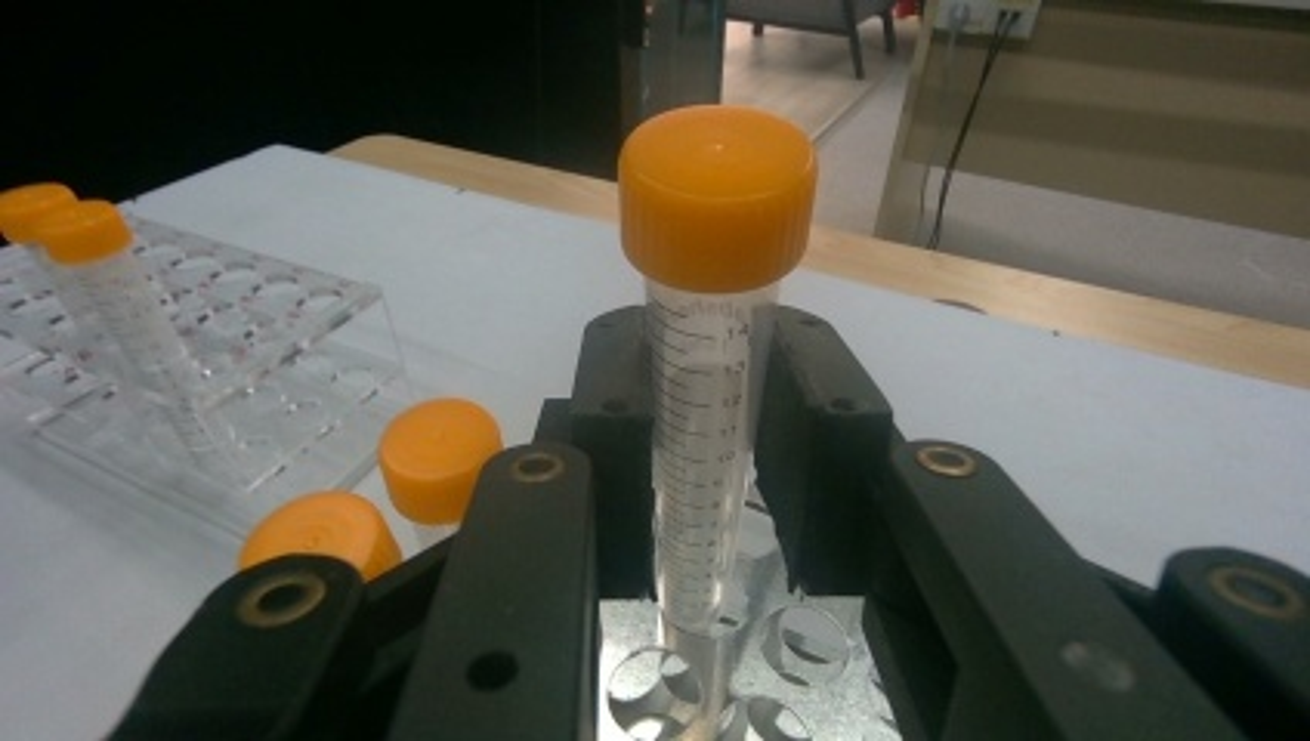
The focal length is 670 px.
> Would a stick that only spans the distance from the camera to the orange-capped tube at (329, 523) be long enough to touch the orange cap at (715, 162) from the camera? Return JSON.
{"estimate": "yes"}
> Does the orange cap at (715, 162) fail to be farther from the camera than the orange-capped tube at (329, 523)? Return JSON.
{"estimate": "yes"}
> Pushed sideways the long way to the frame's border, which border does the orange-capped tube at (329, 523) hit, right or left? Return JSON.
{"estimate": "right"}
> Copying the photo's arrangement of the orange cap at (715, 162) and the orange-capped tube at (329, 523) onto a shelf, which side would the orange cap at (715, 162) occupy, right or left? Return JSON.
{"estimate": "right"}
